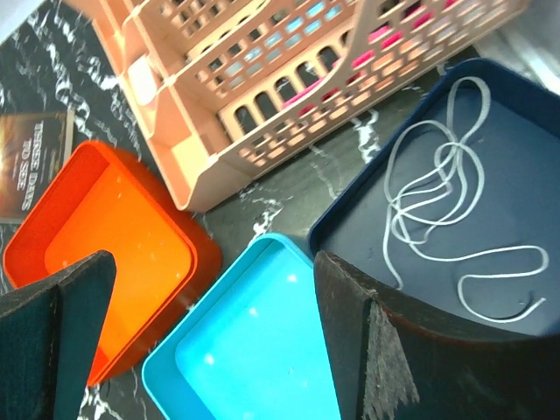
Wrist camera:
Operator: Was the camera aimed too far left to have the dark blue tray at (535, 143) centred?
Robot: yes
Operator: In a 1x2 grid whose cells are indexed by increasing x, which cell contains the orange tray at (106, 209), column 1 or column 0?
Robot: column 0
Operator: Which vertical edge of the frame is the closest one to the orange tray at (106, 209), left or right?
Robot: left
